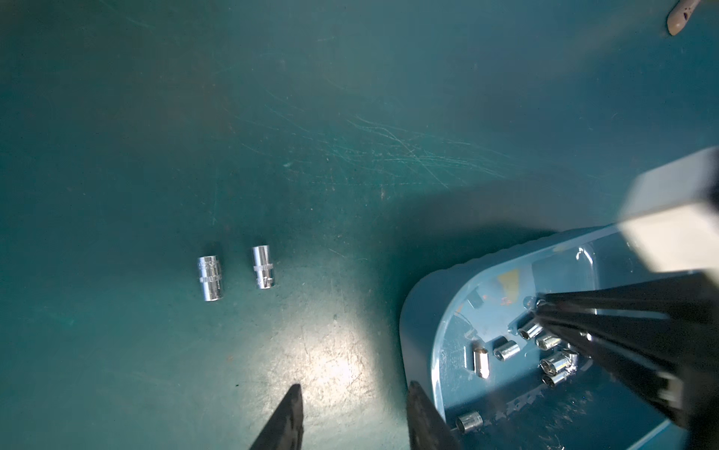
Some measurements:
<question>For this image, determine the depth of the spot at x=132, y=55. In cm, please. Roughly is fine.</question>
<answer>Its depth is about 14 centimetres.</answer>
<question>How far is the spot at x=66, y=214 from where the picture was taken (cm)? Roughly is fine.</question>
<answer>I'd estimate 13 centimetres.</answer>
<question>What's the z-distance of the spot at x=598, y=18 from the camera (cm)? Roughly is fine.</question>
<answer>About 24 centimetres.</answer>
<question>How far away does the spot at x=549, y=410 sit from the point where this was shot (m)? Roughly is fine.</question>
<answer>About 0.23 metres.</answer>
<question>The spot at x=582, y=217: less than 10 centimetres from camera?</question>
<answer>no</answer>
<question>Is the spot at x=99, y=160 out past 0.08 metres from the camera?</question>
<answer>yes</answer>
